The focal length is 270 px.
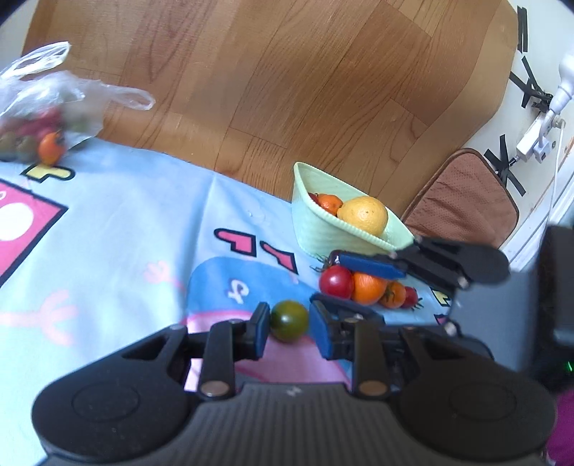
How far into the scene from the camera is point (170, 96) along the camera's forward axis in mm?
285

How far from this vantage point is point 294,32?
0.25 metres

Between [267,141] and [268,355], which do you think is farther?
[267,141]

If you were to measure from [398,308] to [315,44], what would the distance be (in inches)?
12.93

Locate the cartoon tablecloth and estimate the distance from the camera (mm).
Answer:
[126, 233], 165 mm

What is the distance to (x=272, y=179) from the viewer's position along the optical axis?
0.37 metres

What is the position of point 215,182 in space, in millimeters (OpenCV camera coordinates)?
(-89, -73, 288)

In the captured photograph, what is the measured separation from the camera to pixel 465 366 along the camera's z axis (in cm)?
6.0

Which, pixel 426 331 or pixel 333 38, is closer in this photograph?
pixel 426 331

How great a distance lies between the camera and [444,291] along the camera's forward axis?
0.576 ft

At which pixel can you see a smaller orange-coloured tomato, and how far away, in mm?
[394,295], 243 mm

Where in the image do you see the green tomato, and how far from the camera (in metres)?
[289,320], 0.147 metres

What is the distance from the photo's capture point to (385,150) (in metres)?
0.38

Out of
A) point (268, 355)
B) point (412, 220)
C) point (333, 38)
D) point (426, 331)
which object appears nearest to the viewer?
point (426, 331)

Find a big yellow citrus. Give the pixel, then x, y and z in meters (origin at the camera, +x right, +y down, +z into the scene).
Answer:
(363, 214), at (0.076, -0.035, 0.282)

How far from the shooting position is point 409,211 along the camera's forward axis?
0.45m

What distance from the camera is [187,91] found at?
28.6cm

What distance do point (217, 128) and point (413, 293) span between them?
1.054 feet

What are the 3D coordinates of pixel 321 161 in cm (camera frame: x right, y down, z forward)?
(4.2, -12.8, 38.4)

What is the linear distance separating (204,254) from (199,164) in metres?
0.17

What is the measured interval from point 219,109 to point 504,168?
22.13 inches
